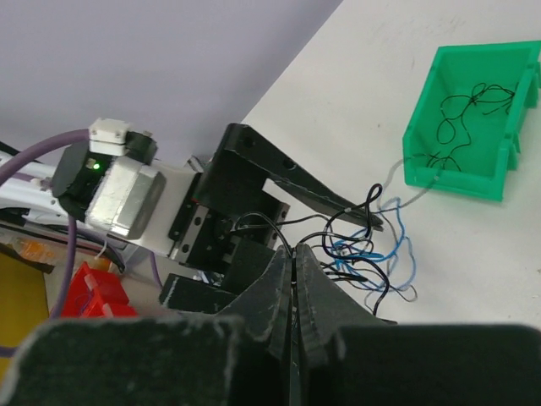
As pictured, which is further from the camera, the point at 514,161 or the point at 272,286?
the point at 514,161

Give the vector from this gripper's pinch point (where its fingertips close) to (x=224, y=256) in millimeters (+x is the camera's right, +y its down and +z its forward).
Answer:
(-43, 19, 114)

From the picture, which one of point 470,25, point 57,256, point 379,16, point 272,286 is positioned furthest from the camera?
point 57,256

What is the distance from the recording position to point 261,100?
782 millimetres

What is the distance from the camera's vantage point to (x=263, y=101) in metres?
0.776

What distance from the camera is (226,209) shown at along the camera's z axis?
25.8 centimetres

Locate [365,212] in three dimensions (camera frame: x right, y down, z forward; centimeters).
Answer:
(6.8, 0.7, 25.7)

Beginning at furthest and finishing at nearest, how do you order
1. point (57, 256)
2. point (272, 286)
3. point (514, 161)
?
point (57, 256)
point (514, 161)
point (272, 286)

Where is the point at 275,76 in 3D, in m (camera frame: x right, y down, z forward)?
(0.012, -0.290, 0.841)

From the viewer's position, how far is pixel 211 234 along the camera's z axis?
0.838 ft

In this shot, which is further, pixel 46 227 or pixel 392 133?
pixel 46 227

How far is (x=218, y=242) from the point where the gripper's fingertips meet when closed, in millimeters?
121

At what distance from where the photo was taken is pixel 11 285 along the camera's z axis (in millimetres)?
2613

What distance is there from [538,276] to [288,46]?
26.13 inches

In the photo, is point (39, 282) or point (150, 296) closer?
point (150, 296)

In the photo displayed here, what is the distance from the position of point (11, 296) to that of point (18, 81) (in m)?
2.470

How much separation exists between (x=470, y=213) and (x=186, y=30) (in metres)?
0.591

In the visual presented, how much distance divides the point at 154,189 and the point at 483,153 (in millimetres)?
419

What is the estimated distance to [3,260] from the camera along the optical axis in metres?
2.713

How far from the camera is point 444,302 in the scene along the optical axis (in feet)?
1.383

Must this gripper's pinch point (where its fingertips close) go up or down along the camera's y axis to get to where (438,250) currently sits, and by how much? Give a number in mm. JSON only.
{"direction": "down", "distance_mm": 42}

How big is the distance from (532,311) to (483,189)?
141 millimetres

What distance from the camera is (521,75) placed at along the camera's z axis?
42.7 cm

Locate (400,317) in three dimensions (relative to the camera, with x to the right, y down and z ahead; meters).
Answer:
(0.164, 0.144, 0.446)

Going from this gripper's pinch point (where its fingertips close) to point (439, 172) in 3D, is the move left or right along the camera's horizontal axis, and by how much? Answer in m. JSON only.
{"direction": "right", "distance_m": 0.200}

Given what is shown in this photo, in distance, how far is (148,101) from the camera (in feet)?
2.436

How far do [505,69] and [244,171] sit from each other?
38.4 centimetres
